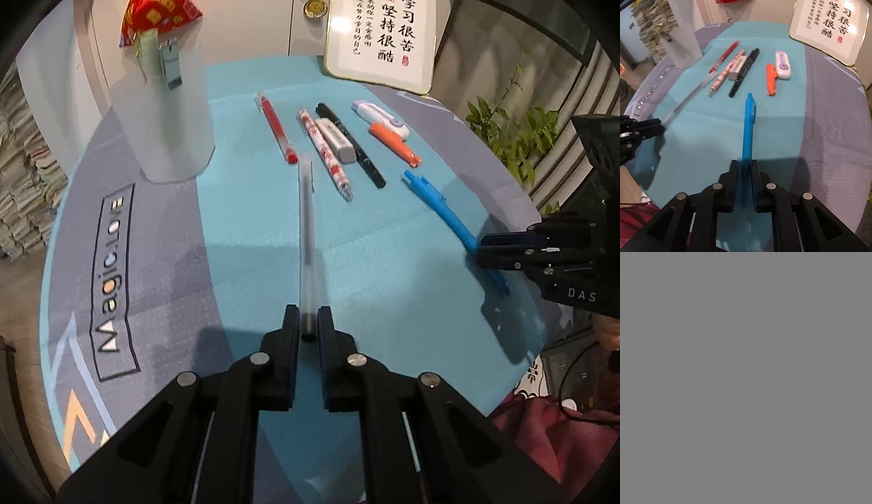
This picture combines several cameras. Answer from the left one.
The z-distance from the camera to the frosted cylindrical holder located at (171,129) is 13.0 cm.
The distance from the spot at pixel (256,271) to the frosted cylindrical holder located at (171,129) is 12.0 cm.
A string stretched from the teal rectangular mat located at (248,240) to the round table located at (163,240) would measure 6.3 cm.
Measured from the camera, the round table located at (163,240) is 14.3 cm away.
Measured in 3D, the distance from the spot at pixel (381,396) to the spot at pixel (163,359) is 11.7 cm.
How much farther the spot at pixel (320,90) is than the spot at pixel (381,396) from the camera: 21.1 cm.
